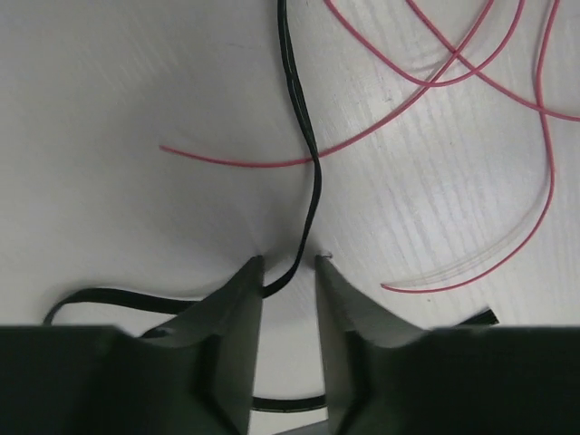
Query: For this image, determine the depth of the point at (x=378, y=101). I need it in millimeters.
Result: around 114 millimeters
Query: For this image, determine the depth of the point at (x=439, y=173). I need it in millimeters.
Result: around 129 millimeters
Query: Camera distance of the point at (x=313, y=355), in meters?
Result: around 0.189 meters
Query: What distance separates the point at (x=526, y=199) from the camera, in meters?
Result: around 0.136 meters
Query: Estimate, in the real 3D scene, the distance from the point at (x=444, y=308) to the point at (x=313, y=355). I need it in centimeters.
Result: around 7.1 centimeters
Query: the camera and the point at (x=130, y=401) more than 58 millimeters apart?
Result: no
